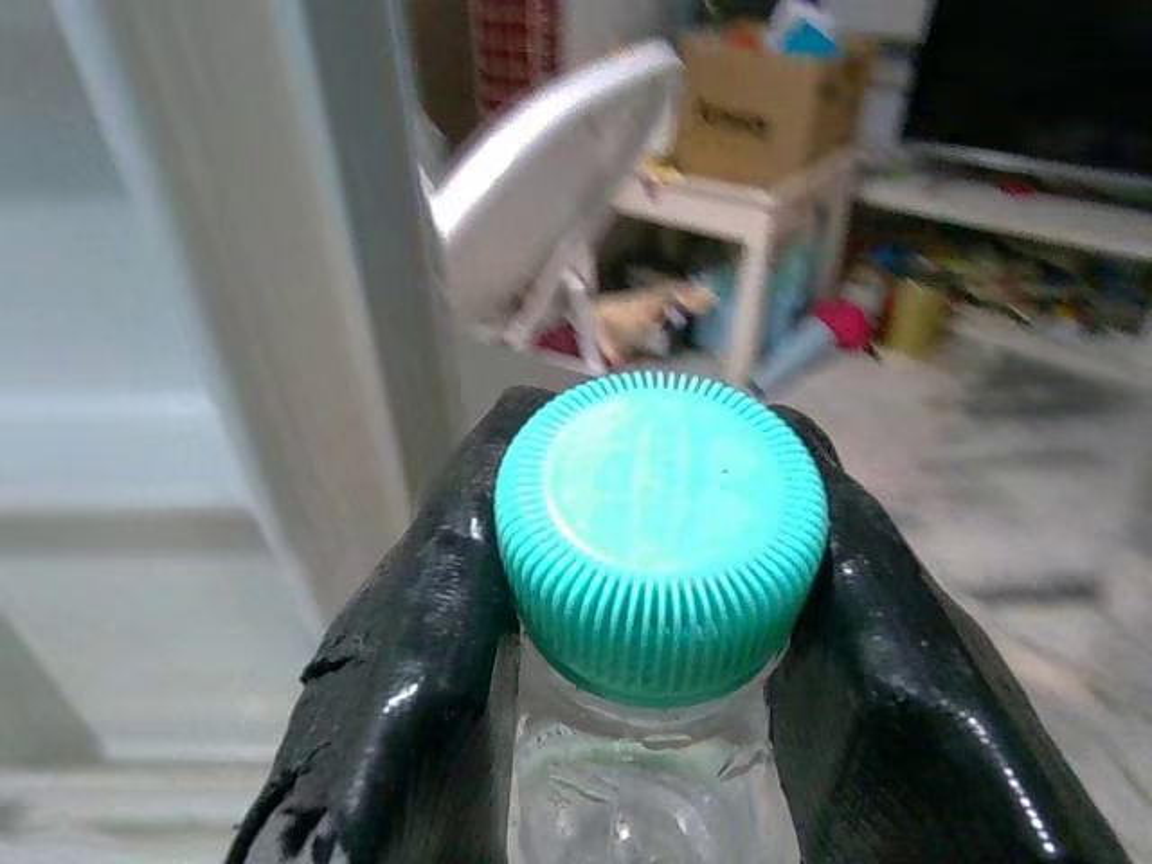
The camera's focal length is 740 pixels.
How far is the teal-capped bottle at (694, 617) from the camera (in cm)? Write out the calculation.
True size ~ 2.5 cm
Endpoints: (521, 617), (796, 617)
Apparent size = 796 - 521 = 275 px
Distance = focal length * true size / apparent size = 740 * 2.5 / 275 = 6.7 cm
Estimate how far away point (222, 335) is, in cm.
23.0
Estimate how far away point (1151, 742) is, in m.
0.88
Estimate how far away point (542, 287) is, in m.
0.79
